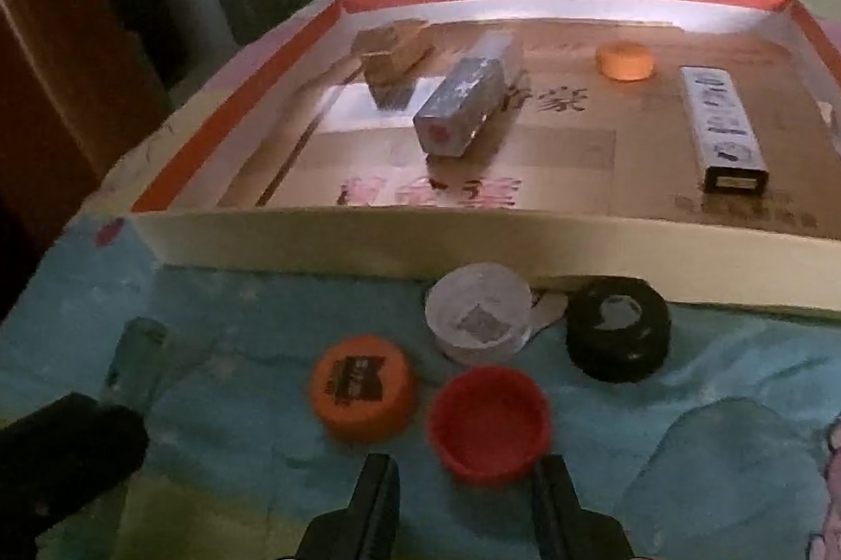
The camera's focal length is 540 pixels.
To fit around the black cap at <619, 328>, the fingers should spread 2.9 cm.
Weighing the small tan box at <391, 54> against the black cap at <619, 328> for camera distance, the nearer is the black cap.
The estimated depth of the shallow cardboard tray at <566, 250> from the camera is 14.9 cm.
Comparing the white cap at <479, 312> and the patterned bedspread at <739, 431>, the smaller distance from the camera belongs to the patterned bedspread.
The 3D distance between the silver box at <467, 98> and the white box at <722, 128> comes to 10.4 cm.
